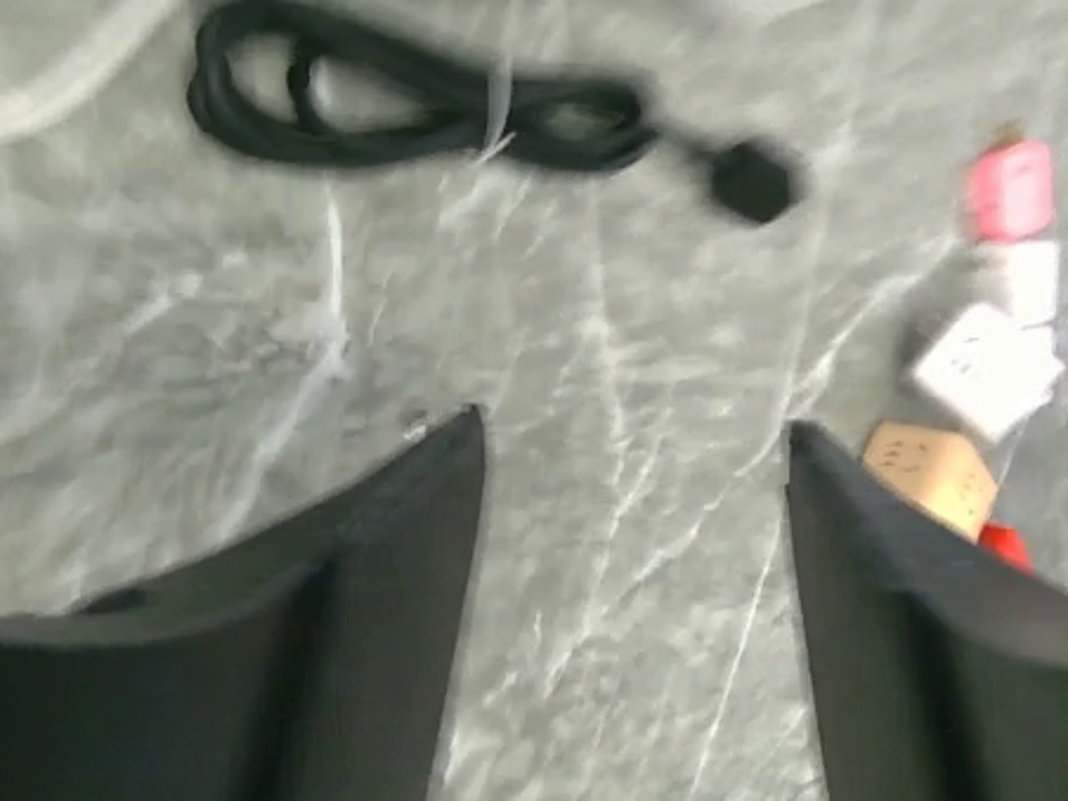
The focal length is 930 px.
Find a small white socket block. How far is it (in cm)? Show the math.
Location: (984, 369)
Opposite edges: (942, 334), (1032, 411)
Apparent span = sqrt((1032 - 942)**2 + (411 - 334)**2) = 118 px
Actual span ~ 6.3 cm
Depth = focal length * actual span / apparent span = 930 * 6.3 / 118 = 49.7 cm
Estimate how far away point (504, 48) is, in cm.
34.4
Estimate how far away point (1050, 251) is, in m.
0.600
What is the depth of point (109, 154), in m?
0.259
